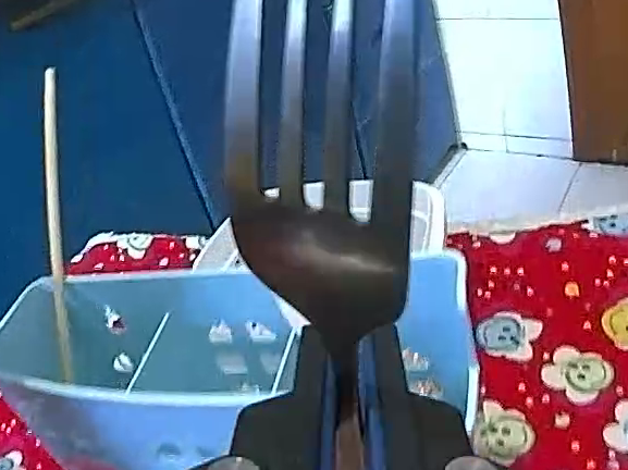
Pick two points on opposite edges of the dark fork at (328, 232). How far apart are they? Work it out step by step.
Real size ≈ 2.7 cm
Edge pixels: (235, 229), (409, 235)
Apparent size = sqrt((409 - 235)^2 + (235 - 229)^2) = 174 px
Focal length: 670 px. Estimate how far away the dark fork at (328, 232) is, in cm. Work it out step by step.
Distance from the camera = focal length * real size / apparent size = 670 * 2.7 / 174 = 10.4 cm
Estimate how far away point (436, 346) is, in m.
0.25
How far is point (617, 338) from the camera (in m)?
0.34
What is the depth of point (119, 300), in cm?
27.4
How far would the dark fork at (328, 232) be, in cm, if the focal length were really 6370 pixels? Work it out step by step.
Distance from the camera = focal length * real size / apparent size = 6370 * 2.7 / 174 = 98.8 cm
